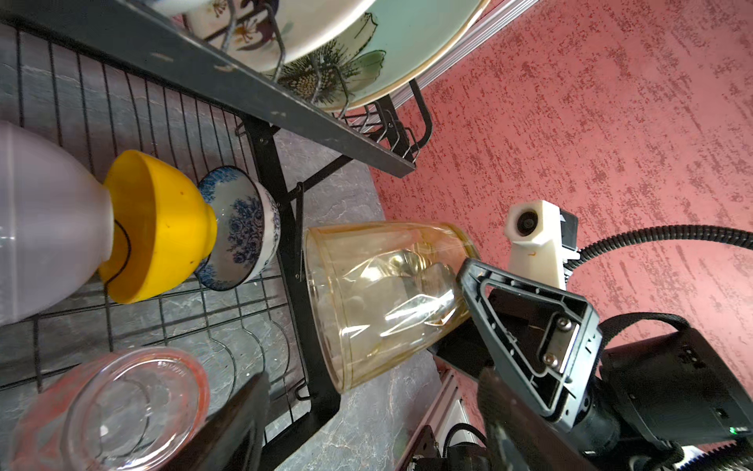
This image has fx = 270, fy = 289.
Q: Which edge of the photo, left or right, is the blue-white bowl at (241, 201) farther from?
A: Right
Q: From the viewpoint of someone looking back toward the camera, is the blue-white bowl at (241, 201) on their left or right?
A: Right
